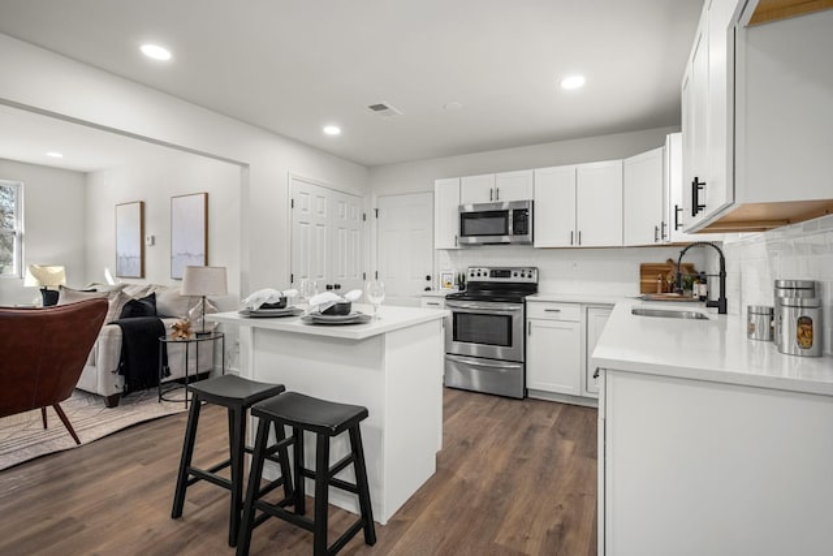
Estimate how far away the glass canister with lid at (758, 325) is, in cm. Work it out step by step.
Edge pixels: (760, 305), (760, 341)
Physical size ≈ 12.9 cm
Apparent size = 341 - 305 = 36 px
Focal length ≈ 420 px
Distance from the camera = focal length * physical size / apparent size = 420 * 12.9 / 36 = 150.5 cm
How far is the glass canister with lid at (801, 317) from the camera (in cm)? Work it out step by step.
Edge pixels: (798, 279), (798, 356)
Physical size ≈ 23.7 cm
Apparent size = 356 - 279 = 77 px
Distance from the camera = focal length * physical size / apparent size = 420 * 23.7 / 77 = 129.3 cm
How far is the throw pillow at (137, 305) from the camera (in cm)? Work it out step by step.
Edge pixels: (118, 317), (157, 314)
Physical size ≈ 37.0 cm
Apparent size = sqrt((157 - 118)^2 + (317 - 314)^2) = 39 px
Distance from the camera = focal length * physical size / apparent size = 420 * 37.0 / 39 = 398.5 cm
